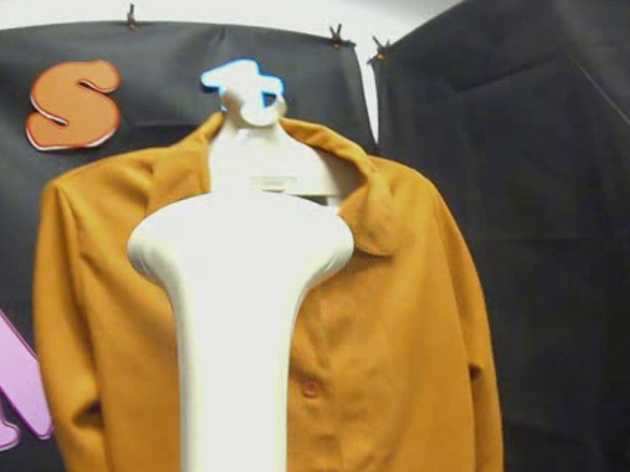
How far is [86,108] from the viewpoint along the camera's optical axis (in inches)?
38.02

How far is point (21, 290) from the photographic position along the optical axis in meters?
0.784

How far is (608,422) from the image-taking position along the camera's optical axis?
67.7 centimetres

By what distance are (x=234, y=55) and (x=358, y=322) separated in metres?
1.041

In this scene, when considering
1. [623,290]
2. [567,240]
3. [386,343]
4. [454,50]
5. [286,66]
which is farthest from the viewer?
[286,66]

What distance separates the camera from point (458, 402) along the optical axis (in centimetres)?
45.4

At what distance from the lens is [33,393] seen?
73.2 centimetres

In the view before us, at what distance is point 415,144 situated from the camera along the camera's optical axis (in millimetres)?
1276

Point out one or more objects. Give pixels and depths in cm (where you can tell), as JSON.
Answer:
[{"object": "white hanger", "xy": [245, 96]}, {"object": "mustard-orange long-sleeved button-up shirt", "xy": [389, 405], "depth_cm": 42.8}]

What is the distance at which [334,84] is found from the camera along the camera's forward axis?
4.438 feet

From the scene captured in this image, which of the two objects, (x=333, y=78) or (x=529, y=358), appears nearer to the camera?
(x=529, y=358)

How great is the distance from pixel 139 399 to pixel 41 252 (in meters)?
0.171

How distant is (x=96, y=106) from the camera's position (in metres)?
0.980

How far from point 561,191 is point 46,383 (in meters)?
0.918

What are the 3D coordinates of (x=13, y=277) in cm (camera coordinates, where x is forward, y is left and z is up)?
(78.4, 56.1, -5.8)

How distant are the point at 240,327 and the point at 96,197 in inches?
12.85

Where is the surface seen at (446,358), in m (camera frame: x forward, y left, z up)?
(0.464, -0.137, -0.134)

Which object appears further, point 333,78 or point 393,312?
point 333,78
